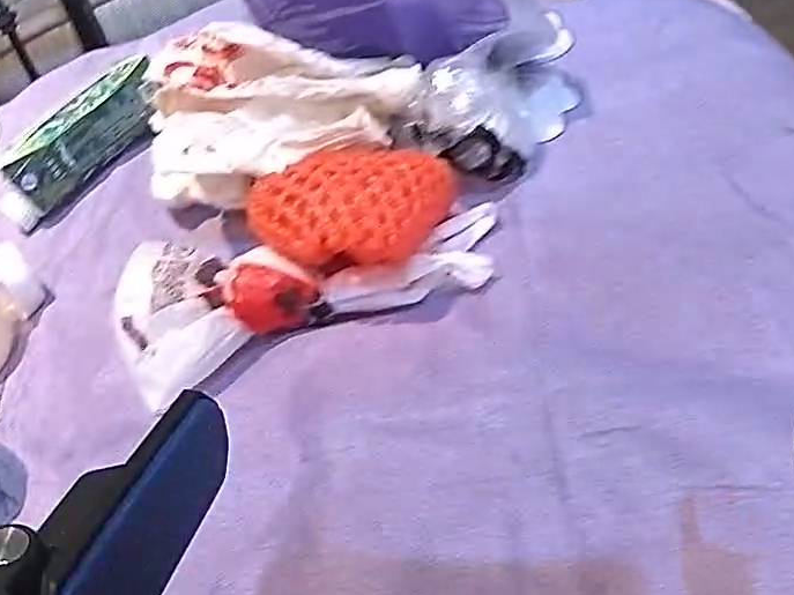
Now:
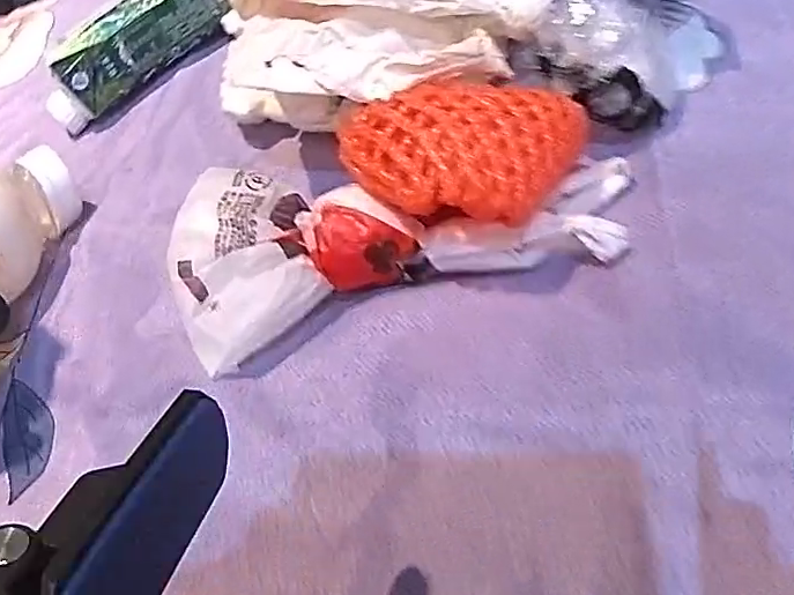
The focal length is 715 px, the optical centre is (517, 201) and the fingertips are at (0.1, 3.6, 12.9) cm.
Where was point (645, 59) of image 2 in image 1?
[502, 117]
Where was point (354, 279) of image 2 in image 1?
[267, 323]
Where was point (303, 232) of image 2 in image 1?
[222, 287]
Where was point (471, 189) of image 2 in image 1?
[350, 236]
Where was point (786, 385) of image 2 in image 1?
[624, 368]
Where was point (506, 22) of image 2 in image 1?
[384, 99]
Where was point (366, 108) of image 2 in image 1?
[266, 180]
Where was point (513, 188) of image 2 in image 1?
[387, 234]
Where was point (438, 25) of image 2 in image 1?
[325, 107]
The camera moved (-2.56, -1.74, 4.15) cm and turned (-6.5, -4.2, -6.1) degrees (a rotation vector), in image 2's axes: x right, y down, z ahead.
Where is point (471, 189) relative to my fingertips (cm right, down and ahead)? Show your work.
Same point in image 1: (350, 236)
Lens distortion: small
Without the rotation = (350, 236) rotated by (6.5, 4.2, 6.1) degrees = (406, 140)
Parallax in x = 406 - 471 = -65 px
Pixels from centre = 406 - 517 = -111 px
Depth = (focal length * move right - pixels from centre * move ahead) / parallax = (715 * (-2.56) - (-111) * 4.15) / (-65) = (-1830.4 - (-460.65)) / (-65) = -1369.75 / (-65) = 21.1 cm
Right of the camera = (x - centre x) * depth / focal length = (471 - 517) * 21.1 / 715 = -1.4 cm
Down from the camera = (y - centre y) * depth / focal length = (189 - 201) * 21.1 / 715 = -0.4 cm
Offset = (right, down, depth) - fingertips = (-1.4, -0.4, 21.1) - (0.1, 3.6, 12.9) = (-1.5, -4.0, 8.2) cm
If I closed now, would that point be between the fingertips? no
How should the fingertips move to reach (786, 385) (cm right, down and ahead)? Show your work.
Same point in image 1: (624, 368)
Lens distortion: too large to triangulate
Depth by eye ≈ 17.6 cm
Right of the camera ≈ 7.2 cm
Down from the camera ≈ 4.9 cm
Offset = (right, down, depth) - fingertips = (7.2, 4.9, 17.6) - (0.1, 3.6, 12.9) = (7.1, 1.3, 4.7) cm
If I closed now, would that point be between the fingertips? no
